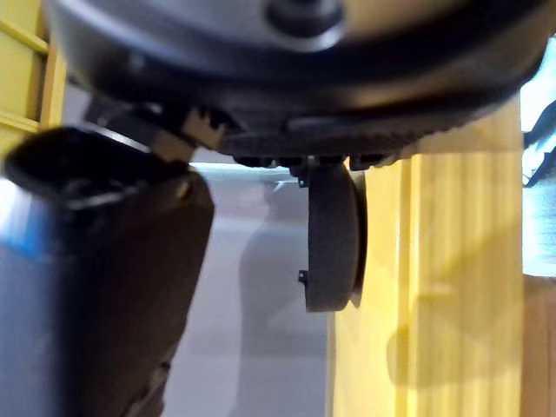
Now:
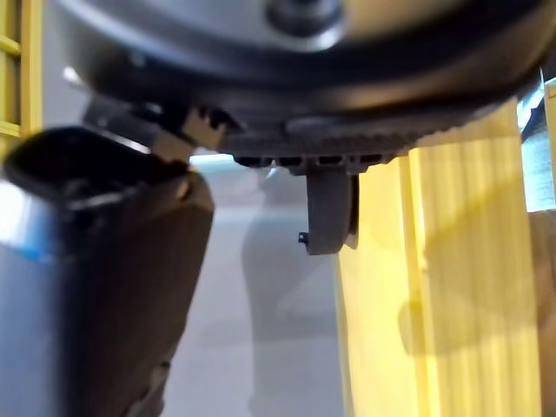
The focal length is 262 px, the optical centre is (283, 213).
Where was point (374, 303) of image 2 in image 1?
[360, 354]
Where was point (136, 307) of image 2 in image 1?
on the gripper
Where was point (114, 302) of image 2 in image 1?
on the gripper
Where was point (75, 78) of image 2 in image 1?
on the gripper
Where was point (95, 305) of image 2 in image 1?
on the gripper
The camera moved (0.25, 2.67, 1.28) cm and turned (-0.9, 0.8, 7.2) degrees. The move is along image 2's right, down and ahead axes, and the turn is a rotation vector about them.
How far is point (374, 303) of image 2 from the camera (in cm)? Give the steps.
In image 1: (360, 354)
Lens distortion: small
Without the rotation = (360, 354) rotated by (0.9, -0.8, -7.2) degrees = (372, 338)
Disparity in y = 338 - 303 = 35 px
Pixels from centre = 338 - 213 = 125 px
Depth = (focal length * move down - pixels from centre * move ahead) / disparity = (262 * 2.67 - 125 * 1.28) / 35 = (699.54 - 160) / 35 = 539.54 / 35 = 15.4 cm
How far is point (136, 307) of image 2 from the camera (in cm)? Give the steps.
In image 1: it moves with the camera, so can't triangulate
Estimated depth ≈ 5.7 cm
